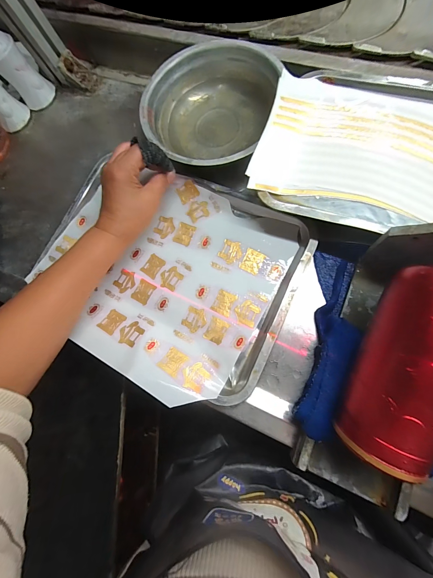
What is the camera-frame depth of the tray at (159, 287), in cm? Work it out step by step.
Edges: (295, 220), (168, 407)
Real size across the line of sight ≈ 30.2 cm
Size in the image = √((295 − 168)² + (407 − 220)²) = 226 px
Focal length ≈ 270 px
Distance from the camera = focal length × real size / size in the image = 270 × 30.2 / 226 = 36.1 cm
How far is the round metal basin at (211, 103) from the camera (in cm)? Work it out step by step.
Edges: (139, 103), (273, 103)
Real size across the line of sight ≈ 19.1 cm
Size in the image = 273 − 139 = 134 px
Distance from the camera = focal length × real size / size in the image = 270 × 19.1 / 134 = 38.5 cm
